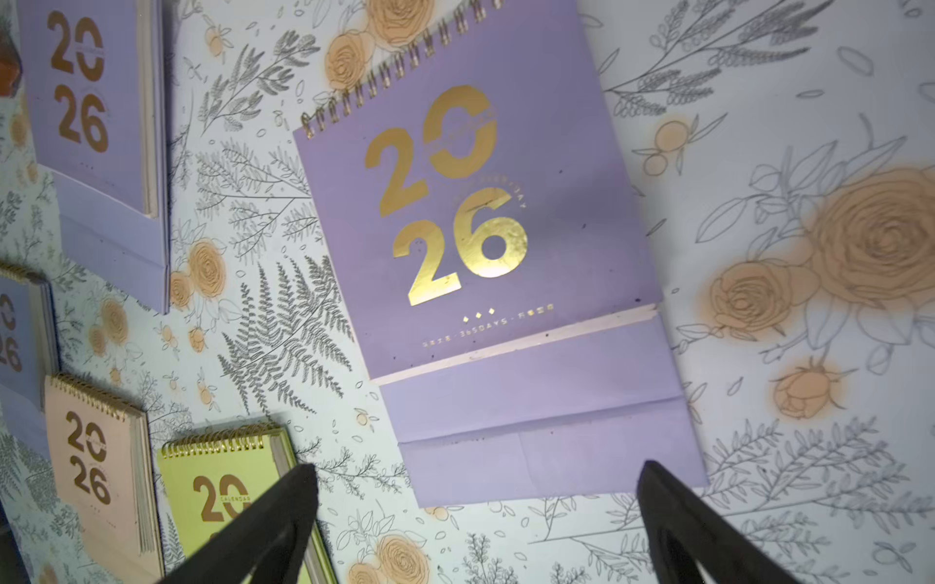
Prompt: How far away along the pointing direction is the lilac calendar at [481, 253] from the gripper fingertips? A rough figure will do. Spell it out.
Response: nine centimetres

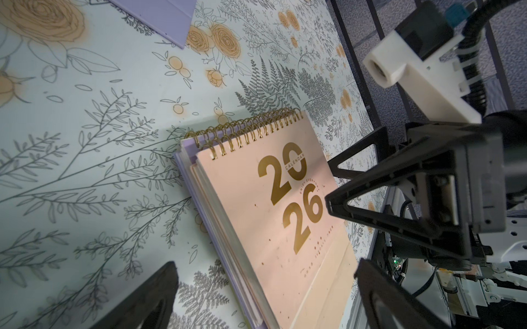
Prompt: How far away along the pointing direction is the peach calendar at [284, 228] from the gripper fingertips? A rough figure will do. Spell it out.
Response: five centimetres

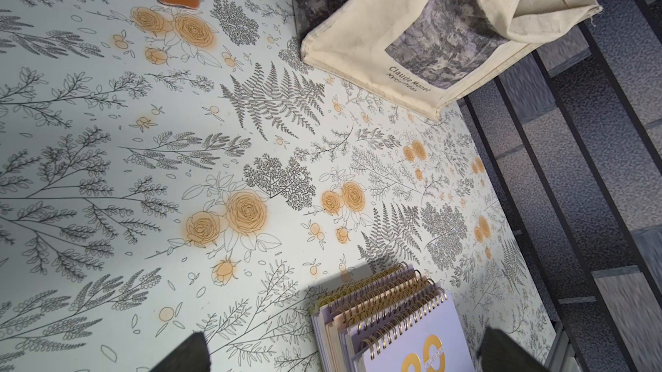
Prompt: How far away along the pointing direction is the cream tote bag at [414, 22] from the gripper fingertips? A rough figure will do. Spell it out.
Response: thirty-six centimetres

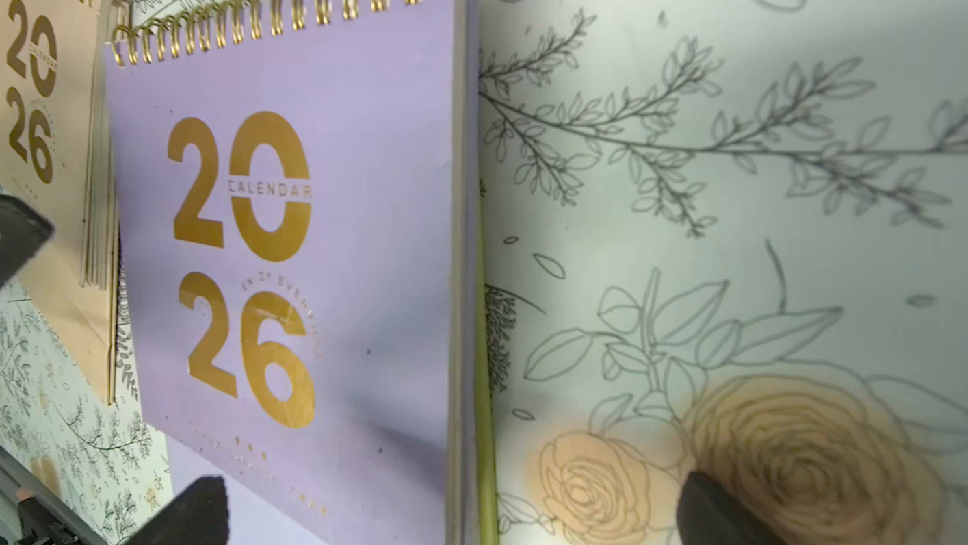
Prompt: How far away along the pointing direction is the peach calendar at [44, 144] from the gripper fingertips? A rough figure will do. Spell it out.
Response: seventeen centimetres

